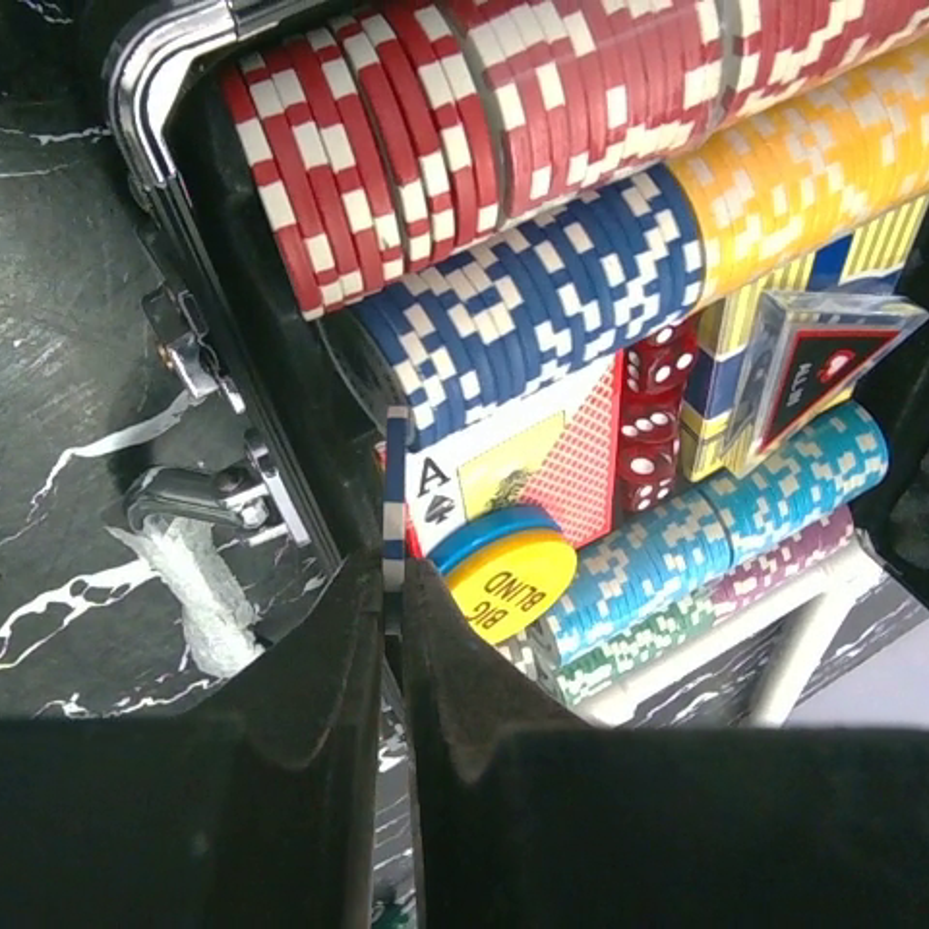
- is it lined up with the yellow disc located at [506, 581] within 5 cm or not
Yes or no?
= no
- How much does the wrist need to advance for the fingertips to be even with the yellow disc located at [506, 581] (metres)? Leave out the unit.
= 0.043
